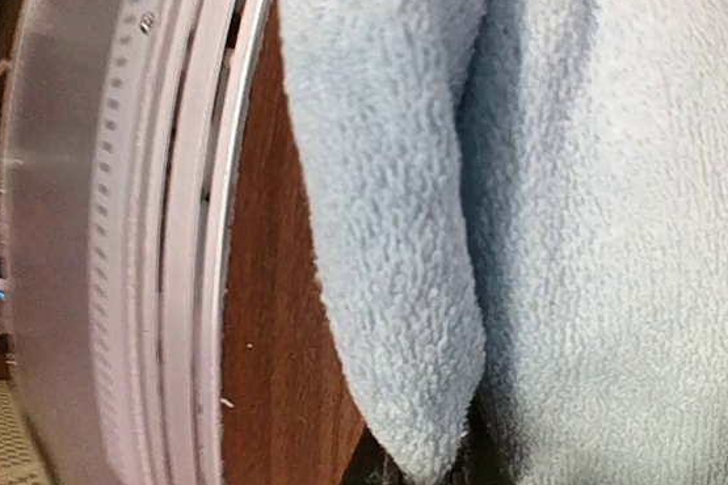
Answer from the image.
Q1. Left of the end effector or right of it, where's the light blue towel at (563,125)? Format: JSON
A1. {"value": "right"}

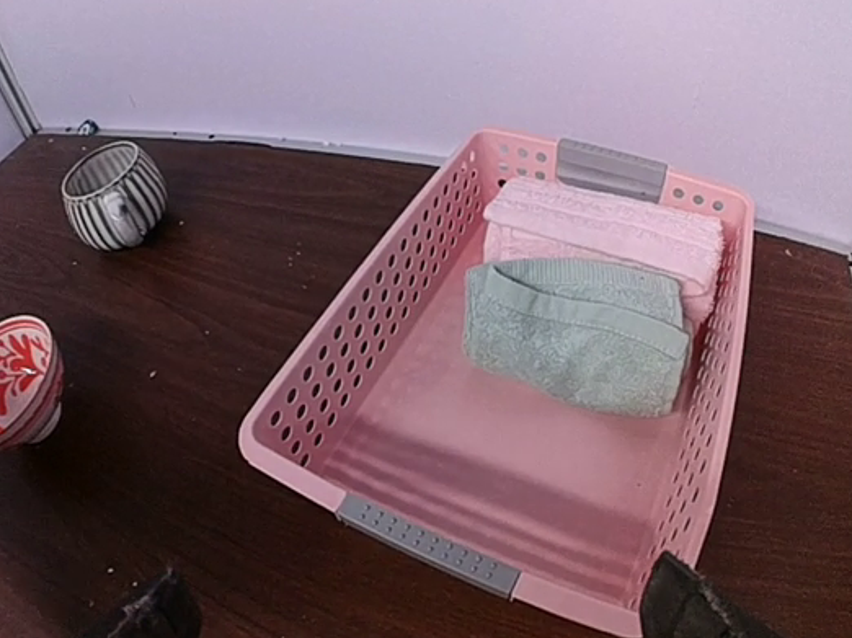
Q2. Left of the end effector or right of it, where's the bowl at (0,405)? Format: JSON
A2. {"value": "left"}

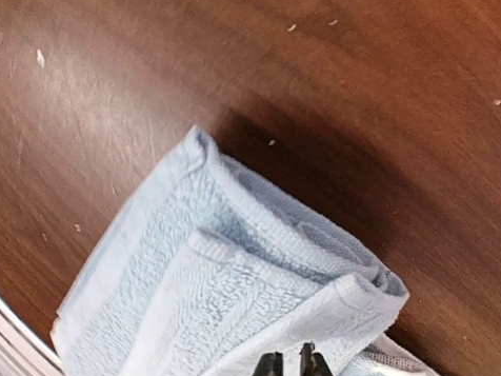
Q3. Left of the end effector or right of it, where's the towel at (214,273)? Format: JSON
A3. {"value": "left"}

